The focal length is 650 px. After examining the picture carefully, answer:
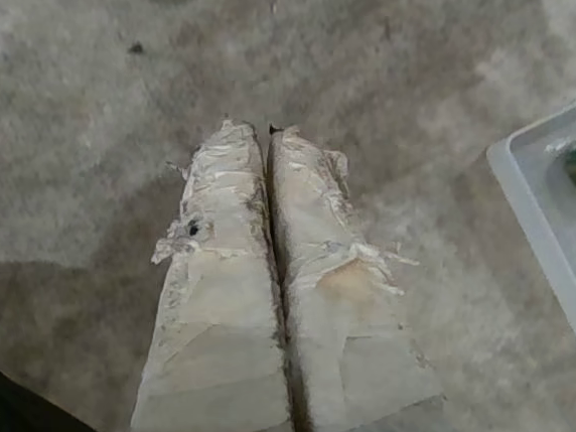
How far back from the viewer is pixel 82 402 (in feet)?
1.920

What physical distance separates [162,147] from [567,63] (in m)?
0.362

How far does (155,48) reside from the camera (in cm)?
56.9

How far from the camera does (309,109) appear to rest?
58.0cm

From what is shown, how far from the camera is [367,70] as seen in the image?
58.1 centimetres

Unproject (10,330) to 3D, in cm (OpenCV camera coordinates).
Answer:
(-25.6, 10.7, 57.7)

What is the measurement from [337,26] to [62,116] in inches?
10.21

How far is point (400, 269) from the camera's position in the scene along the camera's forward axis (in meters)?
0.597

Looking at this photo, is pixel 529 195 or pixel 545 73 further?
pixel 545 73

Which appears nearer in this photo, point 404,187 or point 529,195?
point 529,195

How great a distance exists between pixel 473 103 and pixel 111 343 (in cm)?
38.8

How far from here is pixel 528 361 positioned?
60.7 cm

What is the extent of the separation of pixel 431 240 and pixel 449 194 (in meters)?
0.043

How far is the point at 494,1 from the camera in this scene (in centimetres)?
58.5

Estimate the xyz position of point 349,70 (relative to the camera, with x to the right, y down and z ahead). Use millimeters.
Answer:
(53, -128, 580)

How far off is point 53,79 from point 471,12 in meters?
0.376

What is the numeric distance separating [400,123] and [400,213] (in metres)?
0.080

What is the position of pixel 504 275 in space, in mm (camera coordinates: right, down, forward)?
(187, 52, 600)

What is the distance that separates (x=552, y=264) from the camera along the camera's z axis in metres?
0.564

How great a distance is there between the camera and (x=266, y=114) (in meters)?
0.578
